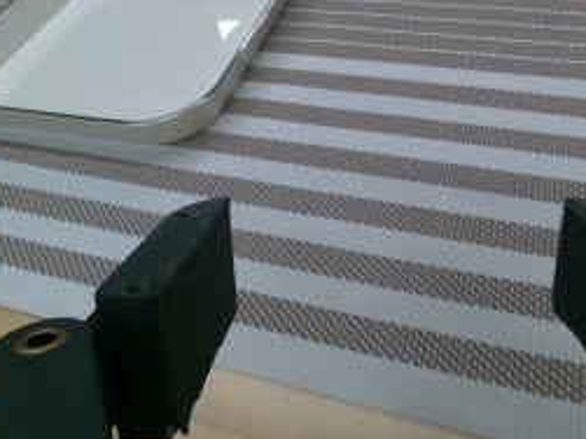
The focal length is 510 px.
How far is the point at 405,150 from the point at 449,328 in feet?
0.246

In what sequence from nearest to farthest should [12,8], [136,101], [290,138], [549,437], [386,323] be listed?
[549,437] → [386,323] → [290,138] → [136,101] → [12,8]

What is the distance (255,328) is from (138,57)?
172 mm

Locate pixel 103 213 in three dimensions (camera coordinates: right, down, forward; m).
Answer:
(-0.073, -0.003, 0.209)

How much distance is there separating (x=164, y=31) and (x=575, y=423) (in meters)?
0.261

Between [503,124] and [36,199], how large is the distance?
7.57 inches

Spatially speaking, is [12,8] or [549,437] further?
[12,8]

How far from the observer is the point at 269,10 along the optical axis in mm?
248

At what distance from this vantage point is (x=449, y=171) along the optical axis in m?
0.185

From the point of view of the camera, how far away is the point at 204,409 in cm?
15.3

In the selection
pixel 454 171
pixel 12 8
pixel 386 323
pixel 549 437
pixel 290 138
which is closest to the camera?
pixel 549 437

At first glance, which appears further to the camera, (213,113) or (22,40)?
(22,40)

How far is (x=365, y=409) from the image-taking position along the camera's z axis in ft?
0.468

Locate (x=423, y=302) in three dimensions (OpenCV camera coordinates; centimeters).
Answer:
(4.1, 2.6, 15.7)

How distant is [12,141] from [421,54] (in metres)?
0.193

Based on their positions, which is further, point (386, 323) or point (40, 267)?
point (40, 267)

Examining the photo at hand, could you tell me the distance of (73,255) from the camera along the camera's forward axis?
19.9cm

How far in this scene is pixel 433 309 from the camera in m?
0.155

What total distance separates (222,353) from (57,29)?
0.236 m

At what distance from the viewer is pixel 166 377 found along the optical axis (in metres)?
0.072

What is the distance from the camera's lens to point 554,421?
5.07 inches

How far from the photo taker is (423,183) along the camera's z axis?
0.603 feet

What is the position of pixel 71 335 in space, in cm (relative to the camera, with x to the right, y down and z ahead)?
(-2.8, 1.5, 7.0)
